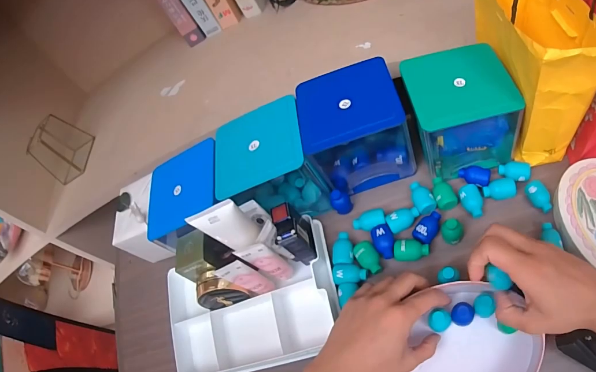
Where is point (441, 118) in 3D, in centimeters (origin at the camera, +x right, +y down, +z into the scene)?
(15.1, -7.6, 35.9)

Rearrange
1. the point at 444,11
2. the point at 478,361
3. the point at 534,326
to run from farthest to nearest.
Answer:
the point at 444,11, the point at 478,361, the point at 534,326

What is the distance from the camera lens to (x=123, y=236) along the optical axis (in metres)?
0.527

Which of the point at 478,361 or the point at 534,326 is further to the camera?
the point at 478,361

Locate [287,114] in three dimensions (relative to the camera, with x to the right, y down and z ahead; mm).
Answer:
(-16, -90, 449)

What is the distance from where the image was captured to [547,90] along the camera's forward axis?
28.2cm

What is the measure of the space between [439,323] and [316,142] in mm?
246

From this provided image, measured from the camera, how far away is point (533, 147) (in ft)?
1.220

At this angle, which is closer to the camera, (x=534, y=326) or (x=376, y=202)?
(x=534, y=326)

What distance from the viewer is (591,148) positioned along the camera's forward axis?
0.336m

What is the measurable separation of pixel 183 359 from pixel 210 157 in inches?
11.27

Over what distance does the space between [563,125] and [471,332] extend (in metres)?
0.263

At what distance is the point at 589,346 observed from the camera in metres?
0.224

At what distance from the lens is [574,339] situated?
0.765 ft

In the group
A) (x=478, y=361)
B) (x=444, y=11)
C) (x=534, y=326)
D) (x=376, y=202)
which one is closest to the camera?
(x=534, y=326)

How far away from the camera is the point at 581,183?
1.085ft

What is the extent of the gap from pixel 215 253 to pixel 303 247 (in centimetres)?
11.4

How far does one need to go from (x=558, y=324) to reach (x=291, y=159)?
32.4 centimetres

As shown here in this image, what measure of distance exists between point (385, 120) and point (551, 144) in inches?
8.23

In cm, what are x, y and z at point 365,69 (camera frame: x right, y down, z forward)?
(7.7, -15.0, 43.3)

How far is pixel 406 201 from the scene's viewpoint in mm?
439

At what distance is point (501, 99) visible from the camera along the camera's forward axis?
34.0 cm

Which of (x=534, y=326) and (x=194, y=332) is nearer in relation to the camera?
(x=534, y=326)
